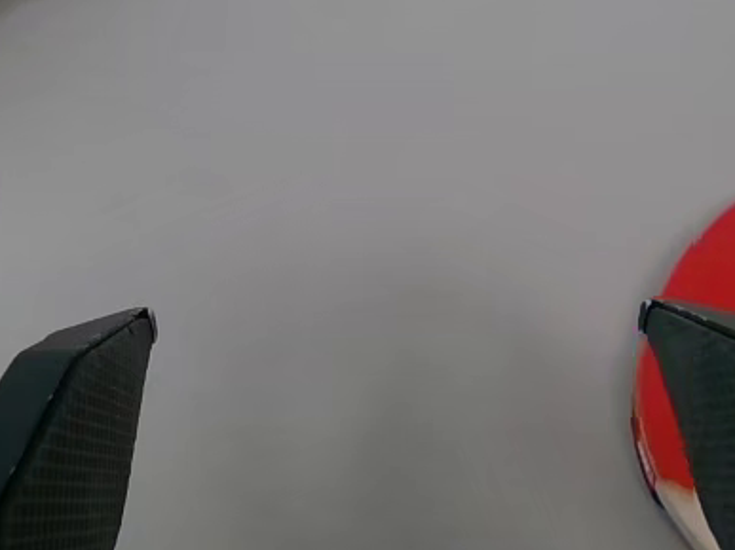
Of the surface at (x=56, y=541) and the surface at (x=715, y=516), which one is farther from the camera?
surface at (x=715, y=516)

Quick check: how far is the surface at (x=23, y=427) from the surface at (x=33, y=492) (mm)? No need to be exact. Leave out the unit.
6

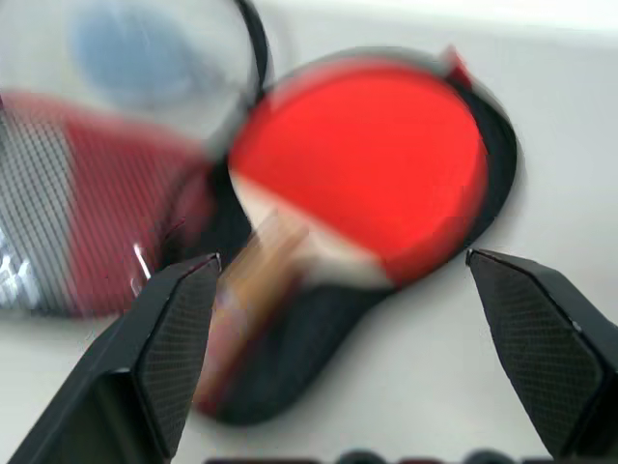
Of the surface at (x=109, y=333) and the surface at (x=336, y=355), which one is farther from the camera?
surface at (x=336, y=355)

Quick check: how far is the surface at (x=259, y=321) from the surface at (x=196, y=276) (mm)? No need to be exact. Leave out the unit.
120

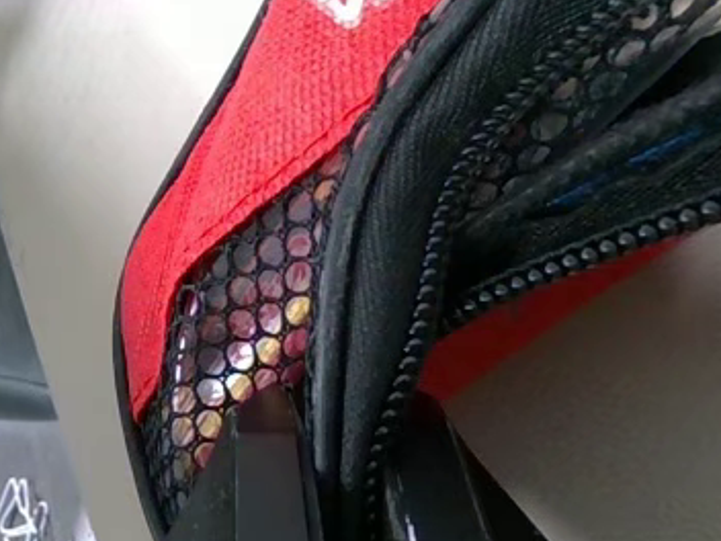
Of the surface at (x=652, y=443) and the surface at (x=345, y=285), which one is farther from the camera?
surface at (x=652, y=443)

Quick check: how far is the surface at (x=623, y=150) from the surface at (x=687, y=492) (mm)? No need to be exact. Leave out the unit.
44

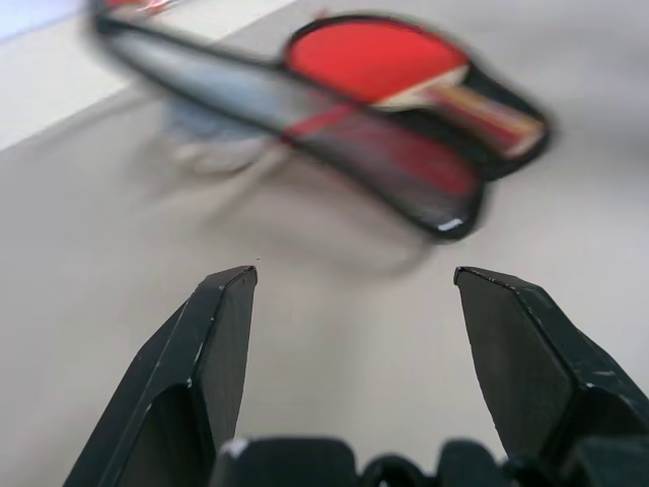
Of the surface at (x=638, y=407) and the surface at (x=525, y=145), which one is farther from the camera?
surface at (x=525, y=145)

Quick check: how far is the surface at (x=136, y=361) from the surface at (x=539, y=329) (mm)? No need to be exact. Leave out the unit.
67

